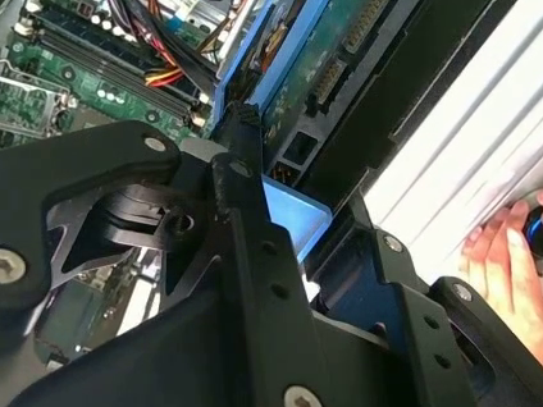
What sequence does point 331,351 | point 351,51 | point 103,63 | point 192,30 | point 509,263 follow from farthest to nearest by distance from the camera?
1. point 509,263
2. point 103,63
3. point 192,30
4. point 351,51
5. point 331,351

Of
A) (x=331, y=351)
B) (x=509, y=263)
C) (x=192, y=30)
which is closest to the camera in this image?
(x=331, y=351)

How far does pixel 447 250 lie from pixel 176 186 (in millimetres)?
447

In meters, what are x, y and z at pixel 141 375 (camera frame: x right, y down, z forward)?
(-0.017, 0.022, 0.065)

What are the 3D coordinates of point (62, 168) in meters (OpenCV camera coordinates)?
(-0.036, -0.006, 0.086)

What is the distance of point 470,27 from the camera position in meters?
0.111

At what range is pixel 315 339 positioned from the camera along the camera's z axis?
0.247 feet

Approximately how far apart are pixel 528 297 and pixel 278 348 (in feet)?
1.469

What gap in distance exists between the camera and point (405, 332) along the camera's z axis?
90 mm

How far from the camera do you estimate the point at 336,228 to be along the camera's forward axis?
135 mm

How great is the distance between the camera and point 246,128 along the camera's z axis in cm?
14.3

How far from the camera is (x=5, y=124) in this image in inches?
16.37

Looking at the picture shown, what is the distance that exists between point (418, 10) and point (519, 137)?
38.3 centimetres

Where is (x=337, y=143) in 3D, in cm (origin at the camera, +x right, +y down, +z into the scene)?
(1.7, -1.5, 12.9)

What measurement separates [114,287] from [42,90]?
194 millimetres

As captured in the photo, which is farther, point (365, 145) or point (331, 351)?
point (365, 145)

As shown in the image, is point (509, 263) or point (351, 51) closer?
point (351, 51)

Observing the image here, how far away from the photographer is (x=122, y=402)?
0.060 m

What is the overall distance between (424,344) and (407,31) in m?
0.068

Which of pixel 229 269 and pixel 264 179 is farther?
pixel 264 179

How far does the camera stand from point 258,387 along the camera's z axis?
6.3 centimetres

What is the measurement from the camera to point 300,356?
0.071 meters

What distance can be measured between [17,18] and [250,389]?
0.418 meters
